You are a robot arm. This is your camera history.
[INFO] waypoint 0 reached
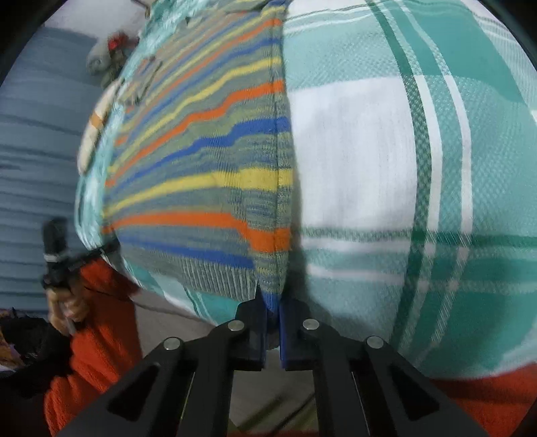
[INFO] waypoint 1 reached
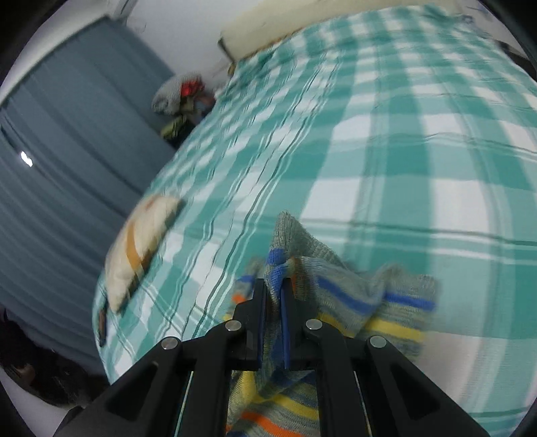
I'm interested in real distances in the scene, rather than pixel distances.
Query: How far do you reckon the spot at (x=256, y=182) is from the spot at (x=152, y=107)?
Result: 184.0 cm
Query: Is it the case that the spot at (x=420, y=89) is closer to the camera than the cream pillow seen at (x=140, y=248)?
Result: yes
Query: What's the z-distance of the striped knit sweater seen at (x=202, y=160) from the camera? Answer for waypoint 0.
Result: 12.2 cm, roughly.
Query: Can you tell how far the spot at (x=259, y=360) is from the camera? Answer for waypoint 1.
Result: Somewhere near 6.4 cm.
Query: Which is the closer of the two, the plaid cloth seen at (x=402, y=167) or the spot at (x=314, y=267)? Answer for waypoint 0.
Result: the plaid cloth seen at (x=402, y=167)
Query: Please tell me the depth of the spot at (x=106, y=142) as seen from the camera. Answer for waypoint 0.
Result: Depth: 36.4 cm.
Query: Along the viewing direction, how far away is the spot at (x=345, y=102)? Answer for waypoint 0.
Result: About 7.4 cm from the camera.
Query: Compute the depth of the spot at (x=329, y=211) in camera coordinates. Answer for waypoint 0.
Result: About 8.1 cm.
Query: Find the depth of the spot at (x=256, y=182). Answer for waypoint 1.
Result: That's 37.3 cm.
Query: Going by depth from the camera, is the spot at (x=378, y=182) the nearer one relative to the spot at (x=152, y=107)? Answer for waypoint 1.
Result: yes
